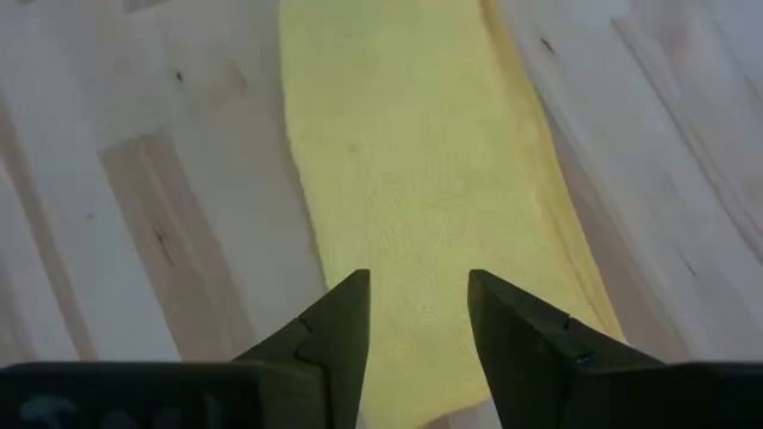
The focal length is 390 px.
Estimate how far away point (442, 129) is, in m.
0.24
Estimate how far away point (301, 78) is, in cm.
23.4
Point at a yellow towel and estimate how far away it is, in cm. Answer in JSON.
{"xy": [422, 149], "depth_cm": 23.4}
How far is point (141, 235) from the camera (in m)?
0.21
